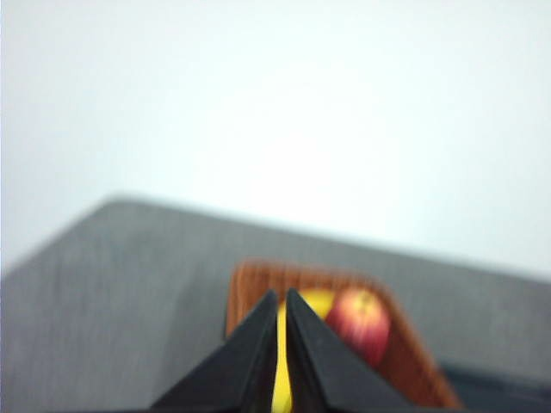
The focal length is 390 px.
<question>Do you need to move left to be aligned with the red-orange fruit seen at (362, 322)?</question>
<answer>no</answer>
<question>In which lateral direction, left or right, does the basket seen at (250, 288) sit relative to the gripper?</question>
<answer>Left!</answer>
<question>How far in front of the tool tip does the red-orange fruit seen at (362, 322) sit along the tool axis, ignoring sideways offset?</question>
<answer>Roughly 22.9 cm ahead of the tips.</answer>
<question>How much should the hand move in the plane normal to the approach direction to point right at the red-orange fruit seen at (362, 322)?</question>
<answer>Shift 8.1 cm right and 18.0 cm down.</answer>
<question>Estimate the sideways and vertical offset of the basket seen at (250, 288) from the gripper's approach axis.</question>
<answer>Shift 3.8 cm left and 18.5 cm down.</answer>
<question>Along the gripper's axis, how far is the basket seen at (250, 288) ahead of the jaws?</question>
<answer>30.0 cm.</answer>
